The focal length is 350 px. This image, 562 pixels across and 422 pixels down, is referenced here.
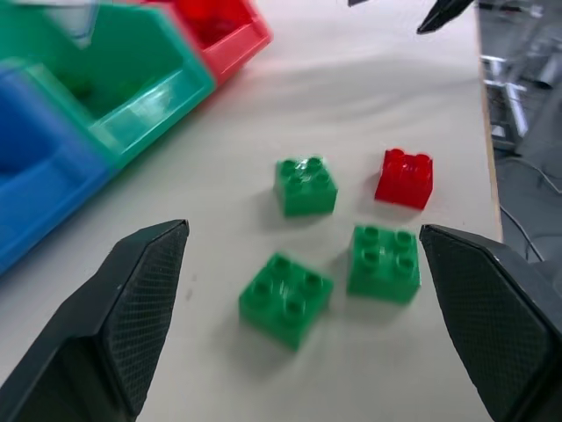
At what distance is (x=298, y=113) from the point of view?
0.927 ft

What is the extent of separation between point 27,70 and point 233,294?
15.3 centimetres

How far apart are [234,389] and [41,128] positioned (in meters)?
0.155

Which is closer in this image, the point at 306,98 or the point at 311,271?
the point at 311,271

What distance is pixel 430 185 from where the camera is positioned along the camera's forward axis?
200mm

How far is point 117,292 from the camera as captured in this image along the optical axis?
63 mm

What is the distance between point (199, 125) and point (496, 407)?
25.0 centimetres

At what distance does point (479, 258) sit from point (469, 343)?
0.020 meters

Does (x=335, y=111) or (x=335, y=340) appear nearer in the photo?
(x=335, y=340)

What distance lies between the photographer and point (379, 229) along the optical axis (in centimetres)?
17.2

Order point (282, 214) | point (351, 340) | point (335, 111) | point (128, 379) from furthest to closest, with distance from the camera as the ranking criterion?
1. point (335, 111)
2. point (282, 214)
3. point (351, 340)
4. point (128, 379)

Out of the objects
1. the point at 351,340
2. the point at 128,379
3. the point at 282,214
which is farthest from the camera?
the point at 282,214

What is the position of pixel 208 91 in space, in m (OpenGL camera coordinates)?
(-0.057, 0.094, -0.270)

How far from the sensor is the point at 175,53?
259mm

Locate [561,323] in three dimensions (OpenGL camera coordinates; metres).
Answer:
(0.047, -0.019, -0.057)

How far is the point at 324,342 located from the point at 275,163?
12.9 cm

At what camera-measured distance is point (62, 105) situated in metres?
0.180

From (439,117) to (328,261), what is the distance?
17.9 centimetres

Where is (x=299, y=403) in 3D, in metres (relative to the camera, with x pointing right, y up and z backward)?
(0.007, -0.071, -0.127)

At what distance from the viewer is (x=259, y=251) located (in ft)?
0.594

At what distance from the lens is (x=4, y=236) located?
14.6 centimetres

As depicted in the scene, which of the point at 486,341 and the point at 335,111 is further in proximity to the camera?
the point at 335,111

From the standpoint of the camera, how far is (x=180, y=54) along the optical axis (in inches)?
10.13
